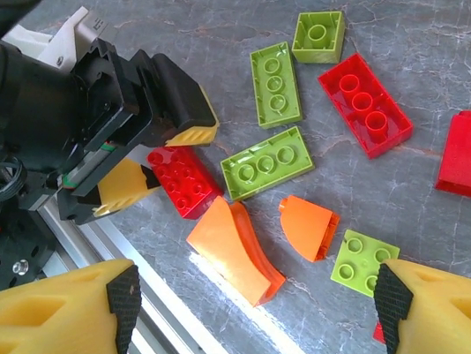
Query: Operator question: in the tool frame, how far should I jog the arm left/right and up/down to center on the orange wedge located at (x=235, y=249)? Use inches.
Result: 0.5in to the left and 3.2in down
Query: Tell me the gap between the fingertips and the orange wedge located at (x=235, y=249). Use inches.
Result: around 5.0in
